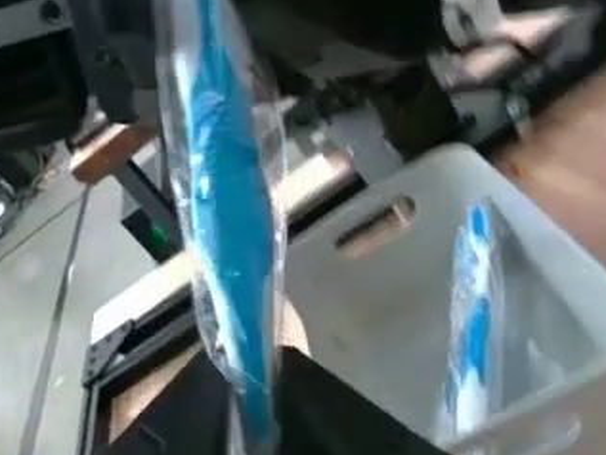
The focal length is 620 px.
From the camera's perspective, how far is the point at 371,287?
42.1cm

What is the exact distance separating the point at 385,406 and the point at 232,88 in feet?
1.030

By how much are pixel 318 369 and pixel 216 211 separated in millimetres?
29

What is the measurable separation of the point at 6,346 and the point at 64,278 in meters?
0.529

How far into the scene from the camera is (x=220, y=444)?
77 millimetres

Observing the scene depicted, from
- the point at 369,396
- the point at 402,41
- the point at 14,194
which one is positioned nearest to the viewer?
the point at 402,41

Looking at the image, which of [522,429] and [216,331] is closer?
[216,331]

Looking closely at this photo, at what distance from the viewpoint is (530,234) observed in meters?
0.342

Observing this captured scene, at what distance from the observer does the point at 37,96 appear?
165 mm

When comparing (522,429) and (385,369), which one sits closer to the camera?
(522,429)

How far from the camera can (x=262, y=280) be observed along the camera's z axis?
0.092 metres

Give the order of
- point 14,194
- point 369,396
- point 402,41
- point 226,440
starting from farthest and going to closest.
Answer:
point 14,194
point 369,396
point 402,41
point 226,440

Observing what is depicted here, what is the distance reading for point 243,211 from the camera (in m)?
0.091

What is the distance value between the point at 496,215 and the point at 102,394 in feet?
1.201

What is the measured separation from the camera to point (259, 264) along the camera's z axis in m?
0.091

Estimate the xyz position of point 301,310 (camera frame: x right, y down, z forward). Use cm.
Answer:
(-0.2, 5.3, 39.3)

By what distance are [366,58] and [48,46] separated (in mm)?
87

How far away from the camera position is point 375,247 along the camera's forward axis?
41.5cm

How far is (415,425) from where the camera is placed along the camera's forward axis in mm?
351

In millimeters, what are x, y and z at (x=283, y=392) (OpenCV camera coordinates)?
(-3, 24, 89)

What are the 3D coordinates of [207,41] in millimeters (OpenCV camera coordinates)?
(-14, -27, 92)

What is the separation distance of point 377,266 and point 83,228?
13.020 ft

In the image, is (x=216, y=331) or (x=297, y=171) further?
(x=297, y=171)
